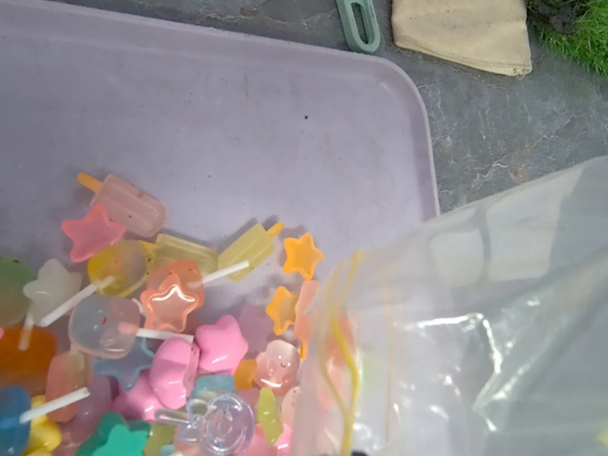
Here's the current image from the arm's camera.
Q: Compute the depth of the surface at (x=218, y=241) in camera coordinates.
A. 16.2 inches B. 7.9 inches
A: B
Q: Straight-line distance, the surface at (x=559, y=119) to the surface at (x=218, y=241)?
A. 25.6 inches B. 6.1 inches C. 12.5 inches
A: C
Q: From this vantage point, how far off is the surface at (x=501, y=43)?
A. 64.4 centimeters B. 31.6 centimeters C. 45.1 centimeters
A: B
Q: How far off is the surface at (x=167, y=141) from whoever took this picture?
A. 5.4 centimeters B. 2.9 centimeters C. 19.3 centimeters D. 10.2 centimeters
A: C
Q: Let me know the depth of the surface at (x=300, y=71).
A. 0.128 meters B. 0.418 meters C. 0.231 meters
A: C
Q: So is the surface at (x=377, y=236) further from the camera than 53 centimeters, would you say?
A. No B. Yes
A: A
